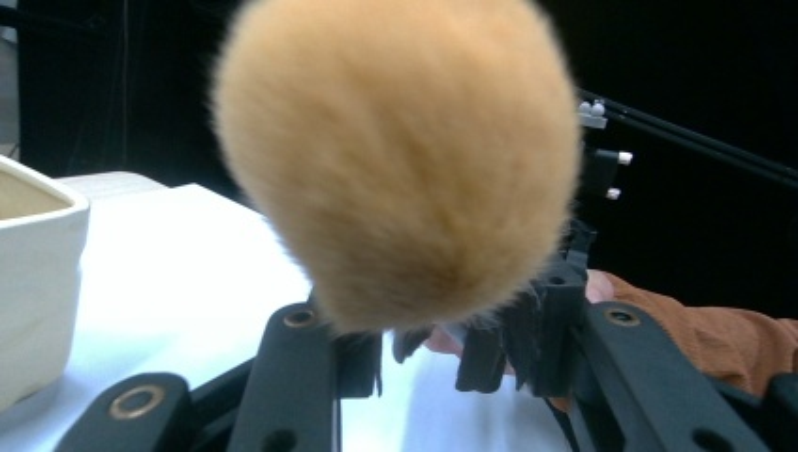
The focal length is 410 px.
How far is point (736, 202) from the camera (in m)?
0.85
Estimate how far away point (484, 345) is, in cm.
11.7
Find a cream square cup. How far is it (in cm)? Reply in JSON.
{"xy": [29, 328], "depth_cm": 18.8}
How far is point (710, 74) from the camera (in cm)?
80.6
